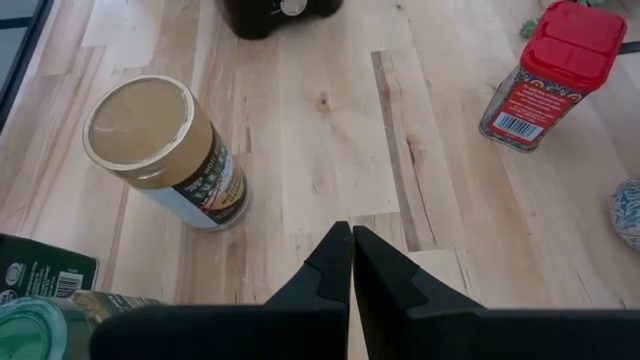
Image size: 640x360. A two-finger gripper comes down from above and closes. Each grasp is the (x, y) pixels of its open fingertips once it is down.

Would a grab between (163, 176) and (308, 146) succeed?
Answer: No

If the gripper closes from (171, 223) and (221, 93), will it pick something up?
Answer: Yes

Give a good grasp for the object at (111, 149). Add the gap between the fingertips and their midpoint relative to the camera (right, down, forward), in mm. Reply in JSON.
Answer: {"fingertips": [[111, 197], [221, 105]], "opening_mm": 81, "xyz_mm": [-89, -19, 189]}

